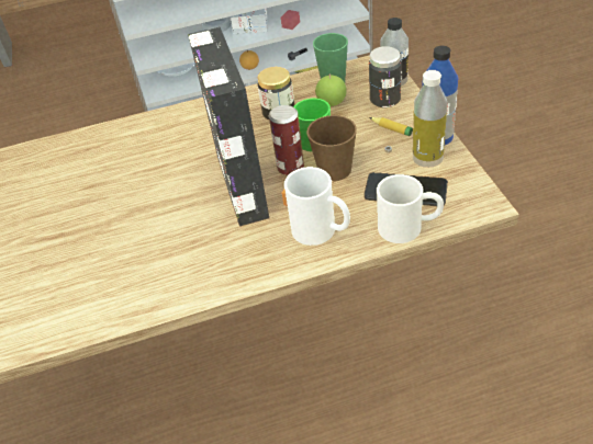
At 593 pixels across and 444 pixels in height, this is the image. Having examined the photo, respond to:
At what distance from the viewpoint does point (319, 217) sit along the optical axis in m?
1.109

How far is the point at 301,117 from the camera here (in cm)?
134.3

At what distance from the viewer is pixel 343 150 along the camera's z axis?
1200 mm

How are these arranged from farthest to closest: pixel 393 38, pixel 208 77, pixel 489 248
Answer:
pixel 489 248 → pixel 393 38 → pixel 208 77

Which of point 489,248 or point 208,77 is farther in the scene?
point 489,248

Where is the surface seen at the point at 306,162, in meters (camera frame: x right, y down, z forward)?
(0.021, -0.117, 1.308)

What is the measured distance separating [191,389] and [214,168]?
64.1 cm

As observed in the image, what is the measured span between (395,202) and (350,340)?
66.0 cm

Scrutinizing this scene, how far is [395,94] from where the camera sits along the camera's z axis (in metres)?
1.383

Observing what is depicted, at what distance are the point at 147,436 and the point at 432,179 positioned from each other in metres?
0.922

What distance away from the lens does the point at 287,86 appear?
1358 millimetres

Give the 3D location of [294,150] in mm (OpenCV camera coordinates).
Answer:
(-3, -133, 1241)

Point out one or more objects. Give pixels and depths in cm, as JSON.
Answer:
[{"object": "box", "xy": [230, 124], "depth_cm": 104.5}, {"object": "cup", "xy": [333, 155], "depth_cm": 120.3}, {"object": "bottle", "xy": [429, 122], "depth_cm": 118.6}, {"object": "mug", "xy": [404, 216], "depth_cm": 109.0}]

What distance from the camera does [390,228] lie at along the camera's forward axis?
1118mm

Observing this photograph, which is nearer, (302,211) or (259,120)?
(302,211)

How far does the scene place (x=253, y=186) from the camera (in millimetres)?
1147

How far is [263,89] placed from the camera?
4.456 ft

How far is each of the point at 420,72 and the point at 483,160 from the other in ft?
1.799
